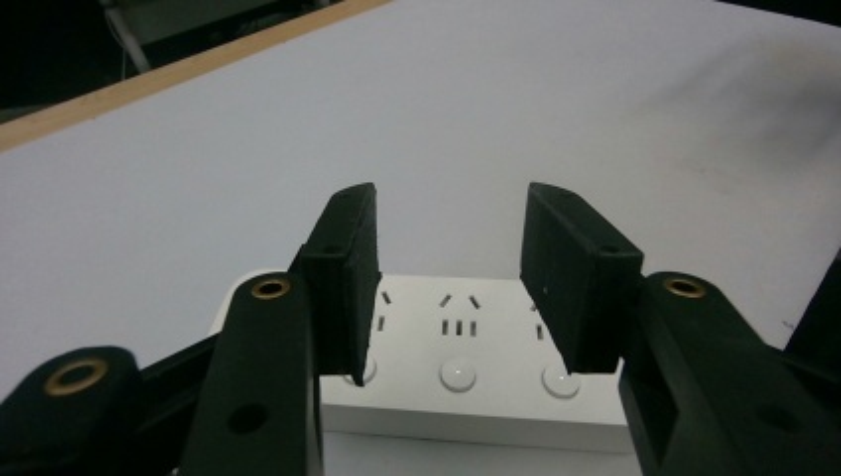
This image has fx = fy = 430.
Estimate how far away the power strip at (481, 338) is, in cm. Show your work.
Physical size ≈ 7.2 cm
Opposite edges: (475, 440), (486, 280)
Apparent size = √((486 - 475)² + (440 - 280)²) = 160 px
Distance = focal length · physical size / apparent size = 430 · 7.2 / 160 = 19.4 cm
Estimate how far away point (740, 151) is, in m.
0.32
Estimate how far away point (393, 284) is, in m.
0.21
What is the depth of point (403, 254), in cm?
26.6
